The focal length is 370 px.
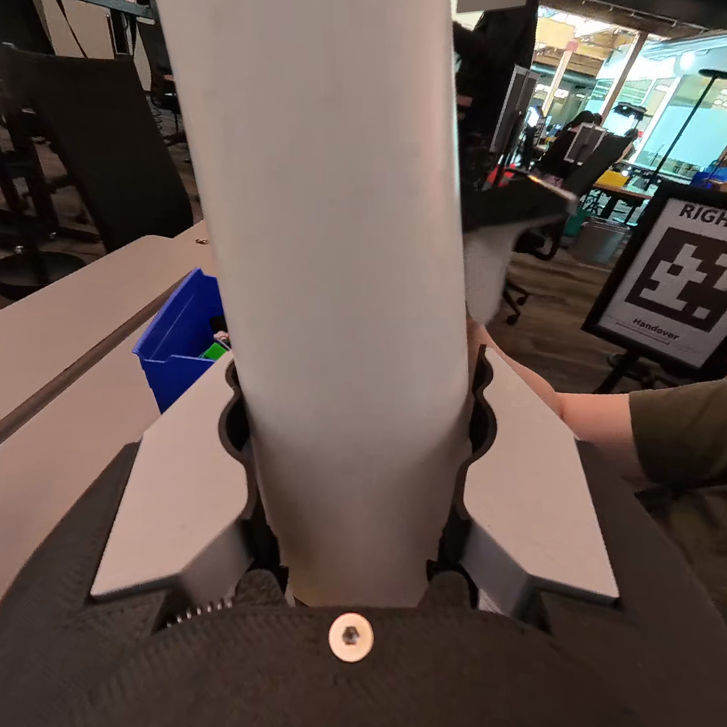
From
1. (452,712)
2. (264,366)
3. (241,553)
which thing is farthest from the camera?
(264,366)

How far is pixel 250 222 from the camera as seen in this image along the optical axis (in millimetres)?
80

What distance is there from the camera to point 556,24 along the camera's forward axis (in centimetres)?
508.7

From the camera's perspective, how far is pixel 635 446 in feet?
1.277

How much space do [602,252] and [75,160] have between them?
4387 mm

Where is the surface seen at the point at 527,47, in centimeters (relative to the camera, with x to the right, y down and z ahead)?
(71.0, -136.0, 166.7)

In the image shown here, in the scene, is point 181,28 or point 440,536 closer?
point 181,28

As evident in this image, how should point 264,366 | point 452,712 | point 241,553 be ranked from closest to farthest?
point 452,712 < point 241,553 < point 264,366

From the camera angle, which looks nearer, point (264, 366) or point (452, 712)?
point (452, 712)

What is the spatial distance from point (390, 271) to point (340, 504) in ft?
0.207

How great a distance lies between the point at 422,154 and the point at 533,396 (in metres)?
0.067

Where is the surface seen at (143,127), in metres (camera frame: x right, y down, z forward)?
(-0.597, -0.638, 1.037)

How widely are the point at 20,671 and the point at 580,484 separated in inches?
3.81

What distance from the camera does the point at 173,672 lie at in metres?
0.045

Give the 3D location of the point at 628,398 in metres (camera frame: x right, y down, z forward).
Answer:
(0.290, 0.040, 0.403)

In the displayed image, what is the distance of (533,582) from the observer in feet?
0.193

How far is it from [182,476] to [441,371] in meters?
0.065

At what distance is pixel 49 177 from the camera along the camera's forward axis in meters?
2.647

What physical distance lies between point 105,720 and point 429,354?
8.1cm

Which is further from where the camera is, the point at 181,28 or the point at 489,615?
the point at 181,28

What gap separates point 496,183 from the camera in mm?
1915

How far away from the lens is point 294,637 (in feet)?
0.159

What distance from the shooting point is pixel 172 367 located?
0.372m
